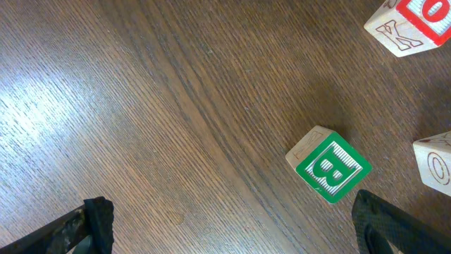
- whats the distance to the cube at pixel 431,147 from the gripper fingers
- around 12.6 cm
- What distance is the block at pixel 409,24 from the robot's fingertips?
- around 12.5 cm
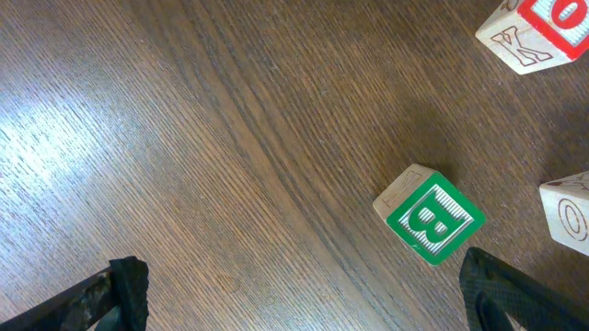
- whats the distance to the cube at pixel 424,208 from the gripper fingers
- around 9.3 cm
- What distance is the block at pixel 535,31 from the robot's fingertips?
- around 16.2 cm
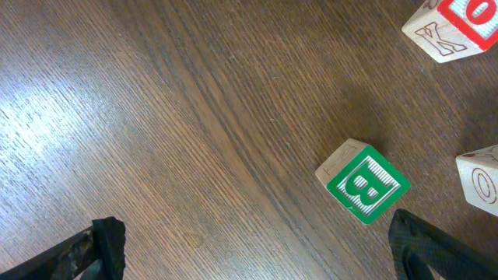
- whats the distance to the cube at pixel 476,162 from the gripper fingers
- around 12.9 cm
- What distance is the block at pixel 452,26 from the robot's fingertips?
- around 12.9 cm
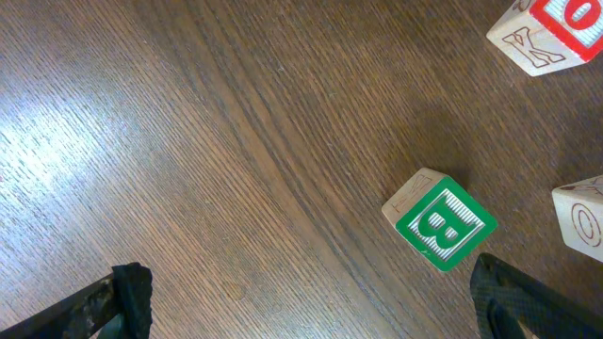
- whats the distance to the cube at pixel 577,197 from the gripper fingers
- around 13.1 cm
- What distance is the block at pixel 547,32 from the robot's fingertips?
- around 13.2 cm
